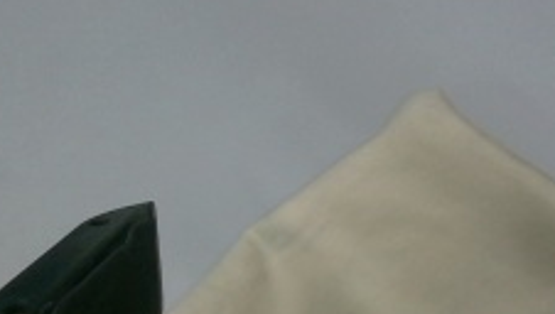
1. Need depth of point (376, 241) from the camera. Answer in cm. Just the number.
18.9
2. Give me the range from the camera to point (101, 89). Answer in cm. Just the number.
25.5
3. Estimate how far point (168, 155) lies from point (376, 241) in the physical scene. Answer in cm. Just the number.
9.4
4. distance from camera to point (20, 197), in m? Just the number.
0.227
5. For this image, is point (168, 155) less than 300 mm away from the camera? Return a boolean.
true
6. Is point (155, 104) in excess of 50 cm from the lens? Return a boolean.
false
